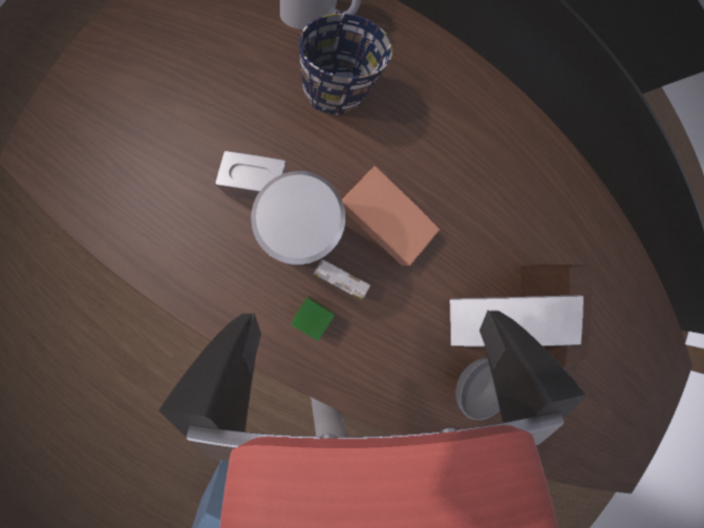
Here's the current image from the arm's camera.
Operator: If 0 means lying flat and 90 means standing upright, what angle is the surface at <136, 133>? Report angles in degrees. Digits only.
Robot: 0
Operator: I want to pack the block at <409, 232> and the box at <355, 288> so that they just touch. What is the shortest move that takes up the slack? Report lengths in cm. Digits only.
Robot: 4.4
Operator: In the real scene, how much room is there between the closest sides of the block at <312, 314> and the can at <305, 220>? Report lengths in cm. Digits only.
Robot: 3.4
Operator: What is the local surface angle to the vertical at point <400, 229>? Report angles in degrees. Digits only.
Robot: 90
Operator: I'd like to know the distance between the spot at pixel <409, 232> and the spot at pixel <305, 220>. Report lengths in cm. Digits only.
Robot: 14.4
